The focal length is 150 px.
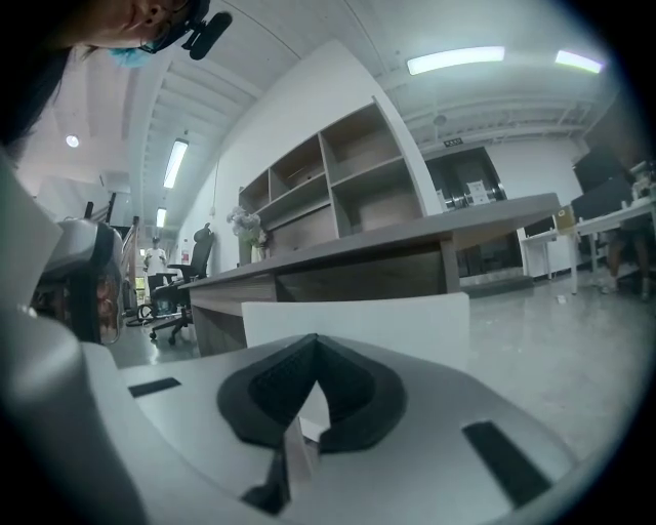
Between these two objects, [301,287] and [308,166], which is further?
[308,166]

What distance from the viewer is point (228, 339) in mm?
638

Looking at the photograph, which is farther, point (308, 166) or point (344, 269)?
point (308, 166)

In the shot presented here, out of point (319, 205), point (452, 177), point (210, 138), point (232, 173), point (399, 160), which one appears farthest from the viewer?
point (452, 177)

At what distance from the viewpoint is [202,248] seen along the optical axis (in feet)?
4.544

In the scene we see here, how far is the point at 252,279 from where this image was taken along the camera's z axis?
0.249 m

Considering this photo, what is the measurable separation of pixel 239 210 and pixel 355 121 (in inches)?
23.08

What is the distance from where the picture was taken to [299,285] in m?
0.200

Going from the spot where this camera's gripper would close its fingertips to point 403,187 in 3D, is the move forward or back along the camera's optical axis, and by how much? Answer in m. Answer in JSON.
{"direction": "forward", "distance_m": 0.378}

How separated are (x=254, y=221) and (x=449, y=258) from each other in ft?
2.267

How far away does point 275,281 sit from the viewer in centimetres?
21.7

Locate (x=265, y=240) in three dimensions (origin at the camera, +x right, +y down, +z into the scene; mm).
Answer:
(-354, -120, 866)

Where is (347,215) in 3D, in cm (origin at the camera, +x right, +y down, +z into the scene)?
(8.2, -17.2, 57.3)

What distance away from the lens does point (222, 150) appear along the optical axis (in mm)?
1614

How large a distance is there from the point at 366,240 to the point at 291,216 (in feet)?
2.312

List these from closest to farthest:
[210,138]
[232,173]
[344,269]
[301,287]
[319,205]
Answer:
1. [344,269]
2. [301,287]
3. [319,205]
4. [232,173]
5. [210,138]

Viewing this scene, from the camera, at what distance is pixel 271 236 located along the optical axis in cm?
87.2

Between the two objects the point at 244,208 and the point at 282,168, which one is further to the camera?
the point at 244,208

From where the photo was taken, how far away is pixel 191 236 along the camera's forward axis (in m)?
2.222

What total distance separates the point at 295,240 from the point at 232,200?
0.998m

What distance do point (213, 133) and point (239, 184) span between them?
57.98 inches

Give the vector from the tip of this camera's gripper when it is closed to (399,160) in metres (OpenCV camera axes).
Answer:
(0.216, -0.343, 0.269)

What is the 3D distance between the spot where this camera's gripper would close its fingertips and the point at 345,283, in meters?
0.073

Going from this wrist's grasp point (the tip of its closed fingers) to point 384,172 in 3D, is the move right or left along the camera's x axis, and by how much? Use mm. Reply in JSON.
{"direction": "right", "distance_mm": 191}

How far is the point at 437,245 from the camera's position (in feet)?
0.377

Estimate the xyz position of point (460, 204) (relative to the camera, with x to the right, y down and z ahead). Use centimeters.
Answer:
(263.2, -110.8, 236.9)

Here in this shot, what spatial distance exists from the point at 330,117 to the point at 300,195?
54.7 cm
